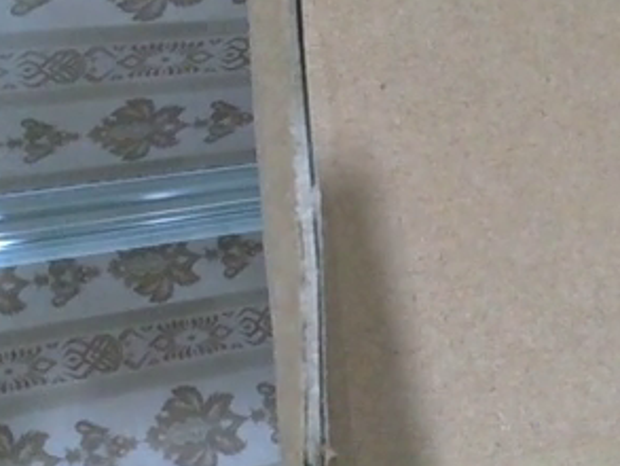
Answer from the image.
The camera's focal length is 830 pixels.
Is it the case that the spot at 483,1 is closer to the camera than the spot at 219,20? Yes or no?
Yes
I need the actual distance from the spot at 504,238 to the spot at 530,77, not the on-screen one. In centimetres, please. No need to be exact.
3 centimetres
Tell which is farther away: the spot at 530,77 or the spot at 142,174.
The spot at 142,174
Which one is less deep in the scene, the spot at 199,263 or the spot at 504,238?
The spot at 504,238
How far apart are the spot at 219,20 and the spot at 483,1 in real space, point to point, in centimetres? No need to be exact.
41 centimetres
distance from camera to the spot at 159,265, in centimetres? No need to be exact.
66 centimetres
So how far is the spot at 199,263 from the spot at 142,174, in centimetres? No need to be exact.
8 centimetres
